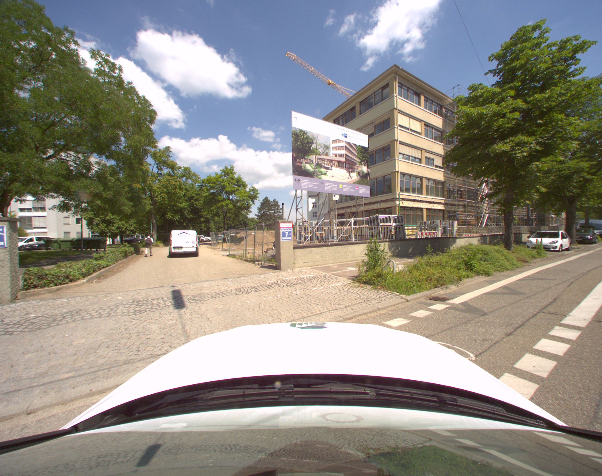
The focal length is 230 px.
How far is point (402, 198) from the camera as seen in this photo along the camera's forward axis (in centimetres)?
2807

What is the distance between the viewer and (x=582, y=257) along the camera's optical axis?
37.5ft

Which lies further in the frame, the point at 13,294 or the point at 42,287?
the point at 42,287

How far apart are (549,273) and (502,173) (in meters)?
6.01

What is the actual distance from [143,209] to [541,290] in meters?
21.7

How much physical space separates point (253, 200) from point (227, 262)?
2465cm

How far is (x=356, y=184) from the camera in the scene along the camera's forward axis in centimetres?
1216

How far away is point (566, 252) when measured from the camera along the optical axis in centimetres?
1452

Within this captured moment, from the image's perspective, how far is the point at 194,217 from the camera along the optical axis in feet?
136

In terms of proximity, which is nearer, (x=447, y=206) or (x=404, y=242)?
(x=404, y=242)

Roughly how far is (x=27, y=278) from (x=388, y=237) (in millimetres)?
13809

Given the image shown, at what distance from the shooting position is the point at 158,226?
36.0 m

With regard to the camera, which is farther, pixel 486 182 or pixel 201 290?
pixel 486 182

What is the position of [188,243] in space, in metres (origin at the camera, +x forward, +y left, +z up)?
(16.01, 8.27, -0.48)

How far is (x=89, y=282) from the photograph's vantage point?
23.3 ft

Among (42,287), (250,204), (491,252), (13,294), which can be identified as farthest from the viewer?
(250,204)

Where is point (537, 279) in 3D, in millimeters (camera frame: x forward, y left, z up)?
(6716, -6922, -1270)

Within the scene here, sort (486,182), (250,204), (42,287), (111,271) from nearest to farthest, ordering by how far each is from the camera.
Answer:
(42,287) → (111,271) → (486,182) → (250,204)

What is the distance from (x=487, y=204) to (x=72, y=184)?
177 ft

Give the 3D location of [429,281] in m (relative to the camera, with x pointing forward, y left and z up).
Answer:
(6.67, -3.67, -1.32)

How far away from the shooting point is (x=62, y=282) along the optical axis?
6.29 metres

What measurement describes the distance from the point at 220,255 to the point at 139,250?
851 cm

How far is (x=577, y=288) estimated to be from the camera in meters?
5.64
